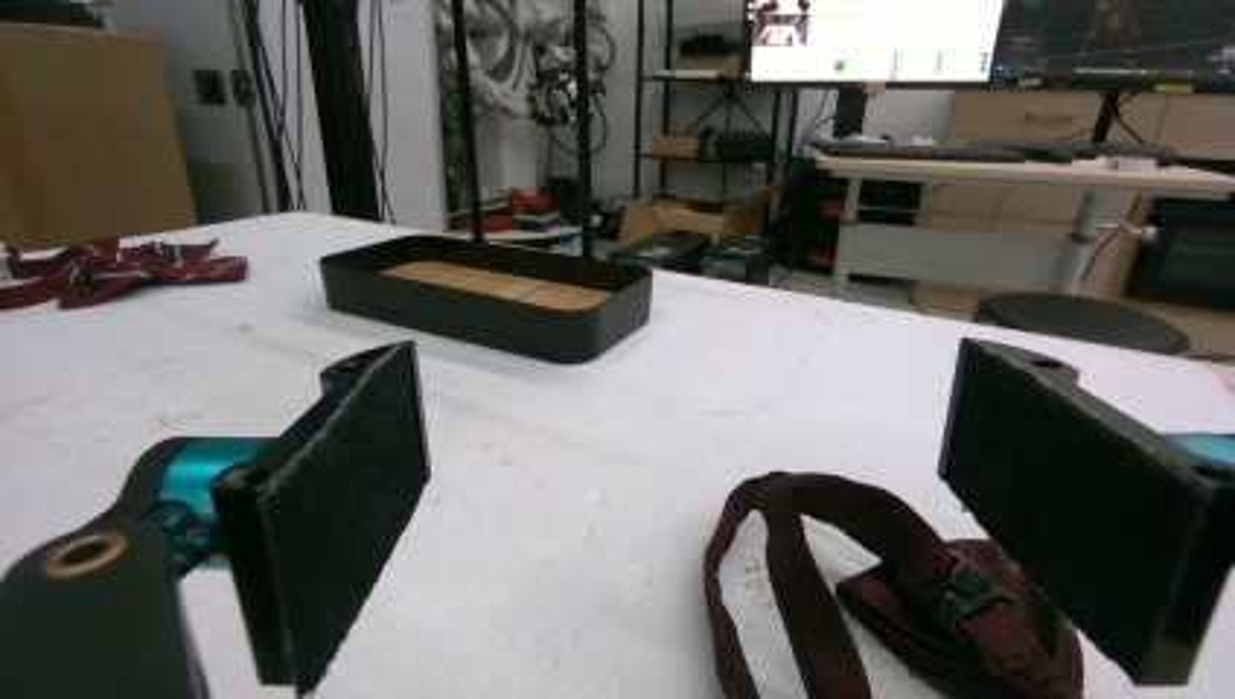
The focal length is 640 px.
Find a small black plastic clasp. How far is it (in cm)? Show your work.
Pixel: (962, 595)
Opposite edges: (933, 621), (988, 577)
Apparent size = √((988 − 933)² + (621 − 577)²) = 70 px
Actual size ≈ 1.8 cm
Distance = focal length × actual size ÷ apparent size = 640 × 1.8 ÷ 70 = 16.5 cm
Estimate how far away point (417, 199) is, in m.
2.625
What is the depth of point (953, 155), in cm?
138.8
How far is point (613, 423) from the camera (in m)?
0.273
